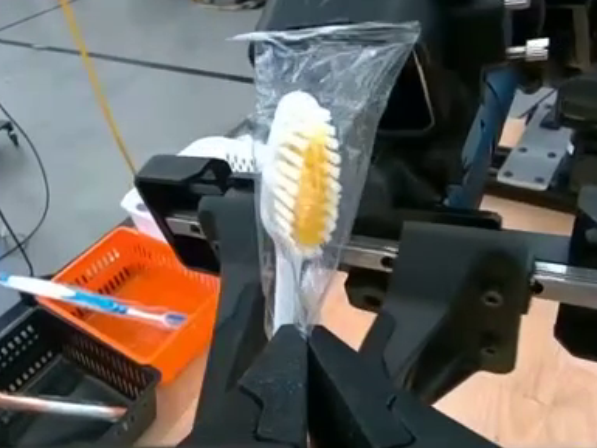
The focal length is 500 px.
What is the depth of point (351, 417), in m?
0.069
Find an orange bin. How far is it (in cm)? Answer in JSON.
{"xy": [131, 270], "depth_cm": 52.3}
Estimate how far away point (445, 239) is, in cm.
12.9
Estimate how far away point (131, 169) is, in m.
2.402
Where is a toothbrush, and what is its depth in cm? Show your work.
Position in the image: (300, 196)
Edges: (260, 210), (336, 213)
Size in pixels = √((336 - 260)² + (213 - 210)²) = 76 px
Actual size ≈ 1.7 cm
Depth = focal length × actual size / size in pixels = 500 × 1.7 / 76 = 11.2 cm
